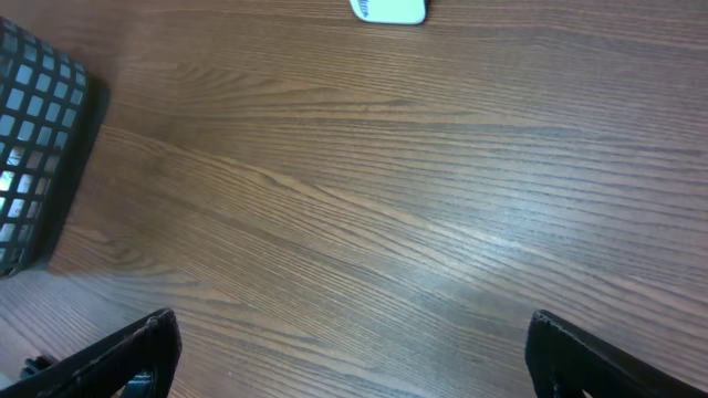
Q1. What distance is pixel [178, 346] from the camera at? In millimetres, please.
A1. 98 millimetres

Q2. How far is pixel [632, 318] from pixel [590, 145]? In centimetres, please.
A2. 15.5 centimetres

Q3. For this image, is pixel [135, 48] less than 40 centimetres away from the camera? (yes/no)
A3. no

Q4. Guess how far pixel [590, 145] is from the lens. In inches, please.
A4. 13.0 inches

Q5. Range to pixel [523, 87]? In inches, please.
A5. 14.2 inches

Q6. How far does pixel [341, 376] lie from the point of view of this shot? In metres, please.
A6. 0.376 metres

